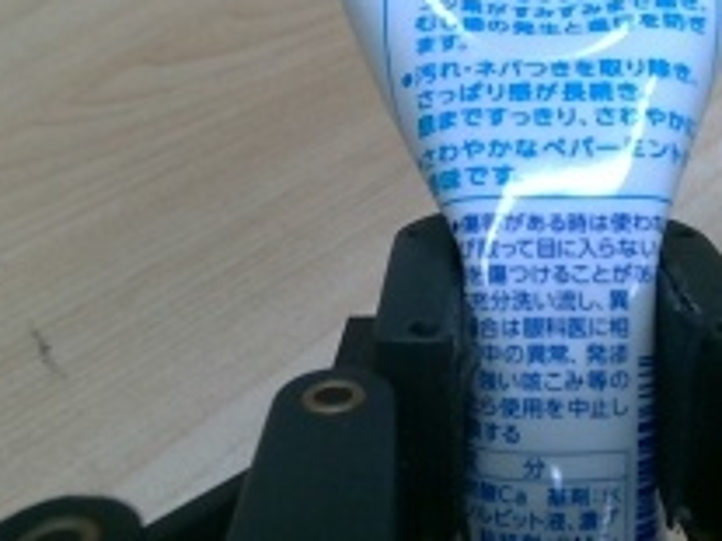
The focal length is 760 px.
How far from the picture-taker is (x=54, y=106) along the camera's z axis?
23.7 cm

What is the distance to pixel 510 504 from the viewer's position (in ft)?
0.275

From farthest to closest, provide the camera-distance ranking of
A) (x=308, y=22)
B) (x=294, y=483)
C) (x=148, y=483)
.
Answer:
(x=308, y=22) → (x=148, y=483) → (x=294, y=483)

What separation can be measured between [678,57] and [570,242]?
0.088ft

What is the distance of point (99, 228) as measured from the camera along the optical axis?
0.730ft

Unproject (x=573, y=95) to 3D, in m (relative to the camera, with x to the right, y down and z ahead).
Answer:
(0.025, -0.021, 0.086)

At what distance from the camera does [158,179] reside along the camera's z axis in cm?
22.5

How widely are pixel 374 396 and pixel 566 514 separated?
27mm

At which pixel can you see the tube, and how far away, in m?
(545, 99), 0.086 m

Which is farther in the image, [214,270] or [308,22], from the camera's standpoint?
[308,22]

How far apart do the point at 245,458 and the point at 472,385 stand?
0.123 meters

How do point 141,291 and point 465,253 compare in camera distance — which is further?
point 141,291

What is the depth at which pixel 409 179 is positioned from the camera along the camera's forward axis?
0.217 metres

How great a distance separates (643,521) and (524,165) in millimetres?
42

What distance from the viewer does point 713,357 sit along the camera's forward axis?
0.237 ft

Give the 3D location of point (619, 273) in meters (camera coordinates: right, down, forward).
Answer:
(0.029, 0.000, 0.083)

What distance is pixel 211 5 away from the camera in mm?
243

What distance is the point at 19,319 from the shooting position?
0.216 meters
